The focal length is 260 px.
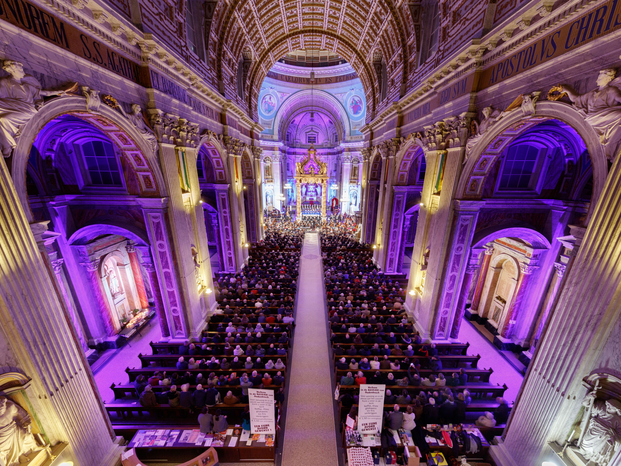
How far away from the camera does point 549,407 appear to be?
16.1 feet

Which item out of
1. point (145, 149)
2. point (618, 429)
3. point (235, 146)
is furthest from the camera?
point (235, 146)

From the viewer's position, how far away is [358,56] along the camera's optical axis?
17.1 meters

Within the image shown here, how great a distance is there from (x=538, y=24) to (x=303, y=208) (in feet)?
103

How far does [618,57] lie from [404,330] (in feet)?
29.2

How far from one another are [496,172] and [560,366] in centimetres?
657

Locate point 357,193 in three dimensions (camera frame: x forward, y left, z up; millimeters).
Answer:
(32774, -5936, 4948)

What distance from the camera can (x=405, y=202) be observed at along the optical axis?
14497mm

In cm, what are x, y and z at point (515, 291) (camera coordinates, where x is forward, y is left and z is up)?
(1040, -811, -234)

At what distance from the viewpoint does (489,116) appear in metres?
6.87

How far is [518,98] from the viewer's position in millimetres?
5871

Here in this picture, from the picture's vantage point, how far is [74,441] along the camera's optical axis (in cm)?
463

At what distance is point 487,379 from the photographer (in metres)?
8.10

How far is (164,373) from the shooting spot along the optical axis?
7870 mm

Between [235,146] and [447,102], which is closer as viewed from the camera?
[447,102]

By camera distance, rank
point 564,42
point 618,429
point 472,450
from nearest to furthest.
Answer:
1. point 618,429
2. point 564,42
3. point 472,450

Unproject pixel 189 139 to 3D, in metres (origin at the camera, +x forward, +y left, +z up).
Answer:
(9.10, 4.36, 3.36)

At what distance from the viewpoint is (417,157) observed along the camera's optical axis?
1322 cm

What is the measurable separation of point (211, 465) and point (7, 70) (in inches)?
331

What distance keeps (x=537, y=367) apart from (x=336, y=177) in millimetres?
32440

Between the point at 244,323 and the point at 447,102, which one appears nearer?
the point at 447,102

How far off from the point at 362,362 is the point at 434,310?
3490mm

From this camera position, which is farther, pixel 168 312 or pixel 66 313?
pixel 168 312
